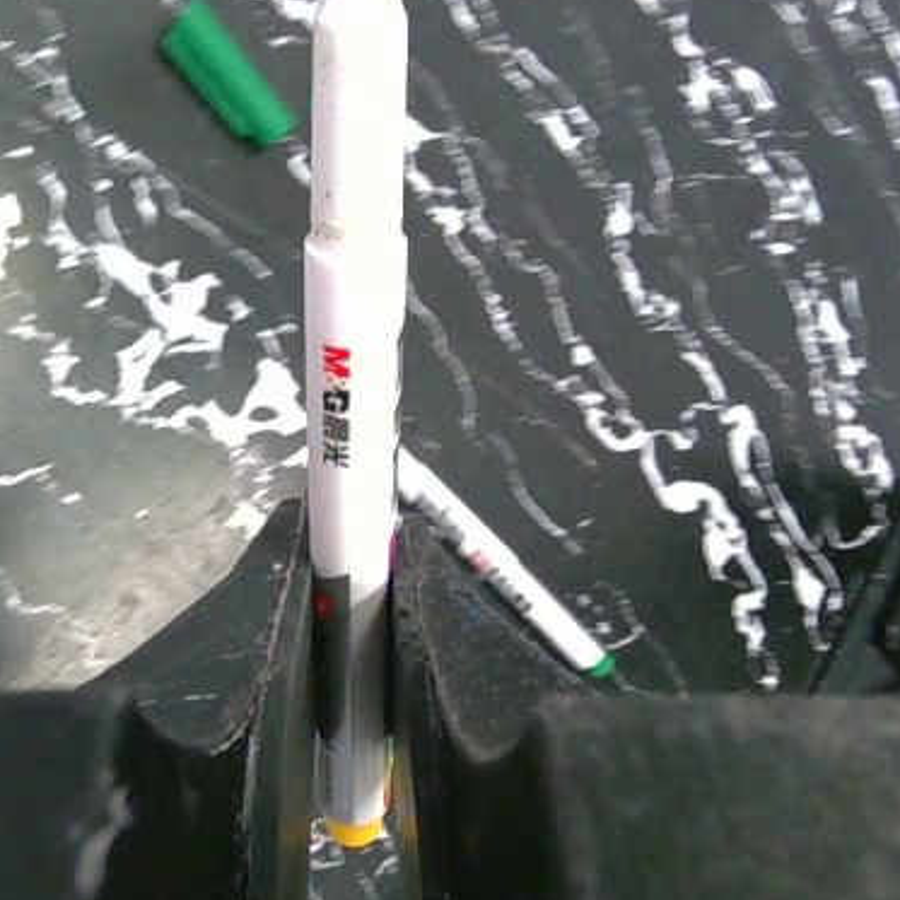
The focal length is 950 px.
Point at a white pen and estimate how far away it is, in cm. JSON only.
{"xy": [353, 252], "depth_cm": 9.0}
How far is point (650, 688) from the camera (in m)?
0.329
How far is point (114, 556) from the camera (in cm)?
22.9
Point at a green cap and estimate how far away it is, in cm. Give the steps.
Position in the image: (199, 47)
Edges: (178, 18), (273, 143)
Apparent size = √((273 − 178)² + (143 − 18)²) = 157 px
Physical size ≈ 3.9 cm
Distance = focal length × physical size ÷ apparent size = 950 × 3.9 ÷ 157 = 23.6 cm
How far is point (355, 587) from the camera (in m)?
0.114
